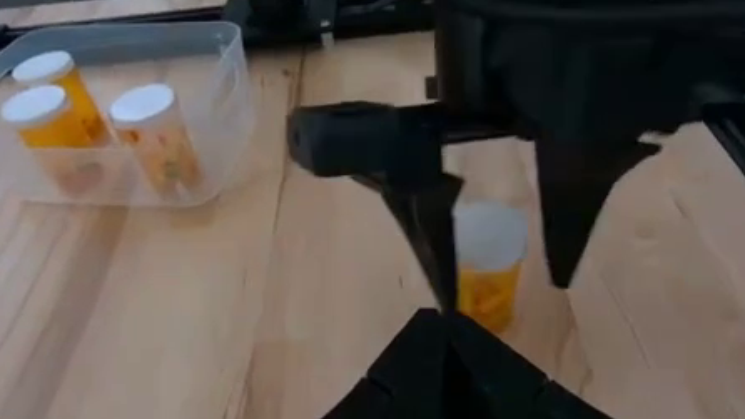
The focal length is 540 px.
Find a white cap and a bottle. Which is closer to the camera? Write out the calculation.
White cap: at (44, 67), depth ≈ 43.8 cm
Bottle: at (144, 114), depth ≈ 37.3 cm
Depths: 37.3 < 43.8
Closer to the camera: bottle
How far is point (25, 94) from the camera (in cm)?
40.7
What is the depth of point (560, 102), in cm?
17.8
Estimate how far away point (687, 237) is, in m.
0.356
